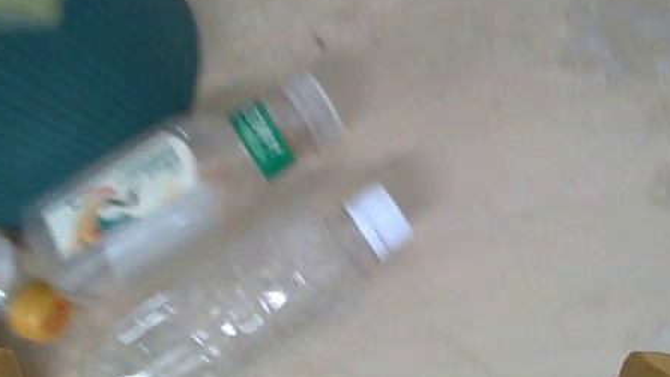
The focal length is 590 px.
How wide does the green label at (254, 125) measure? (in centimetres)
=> Roughly 1.9 cm.
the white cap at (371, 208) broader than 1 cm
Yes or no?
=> Yes
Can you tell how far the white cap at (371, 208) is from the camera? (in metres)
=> It's roughly 0.271 m from the lens.
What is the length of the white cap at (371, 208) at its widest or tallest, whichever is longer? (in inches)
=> I'd say 1.2 in.
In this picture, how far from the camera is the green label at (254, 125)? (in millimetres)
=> I'd estimate 300 mm.
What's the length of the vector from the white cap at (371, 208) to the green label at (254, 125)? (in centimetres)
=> My estimate is 7.5 cm.
